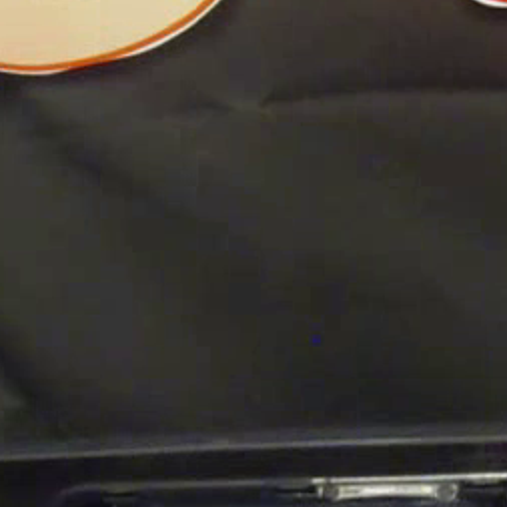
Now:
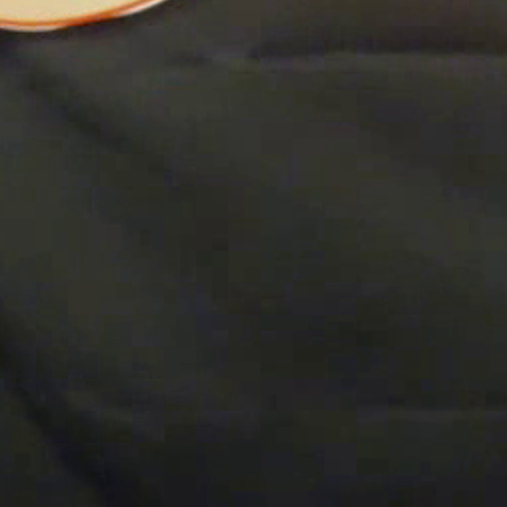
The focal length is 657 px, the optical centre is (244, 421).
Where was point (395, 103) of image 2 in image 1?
[426, 146]
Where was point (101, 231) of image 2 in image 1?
[124, 281]
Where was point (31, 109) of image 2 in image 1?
[42, 156]
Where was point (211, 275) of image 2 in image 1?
[239, 325]
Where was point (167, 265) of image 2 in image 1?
[194, 315]
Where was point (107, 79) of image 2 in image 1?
[118, 124]
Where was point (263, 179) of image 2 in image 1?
[289, 228]
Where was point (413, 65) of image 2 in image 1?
[445, 104]
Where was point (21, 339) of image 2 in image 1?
[52, 383]
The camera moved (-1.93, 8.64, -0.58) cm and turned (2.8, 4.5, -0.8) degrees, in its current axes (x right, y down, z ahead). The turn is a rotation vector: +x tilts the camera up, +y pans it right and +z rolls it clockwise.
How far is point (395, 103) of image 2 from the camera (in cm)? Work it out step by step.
Match in image 1: (426, 146)
Lens distortion: too large to triangulate
Estimated depth ≈ 48.3 cm
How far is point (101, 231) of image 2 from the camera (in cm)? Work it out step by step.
Match in image 1: (124, 281)
Lens distortion: too large to triangulate
Estimated depth ≈ 59.9 cm
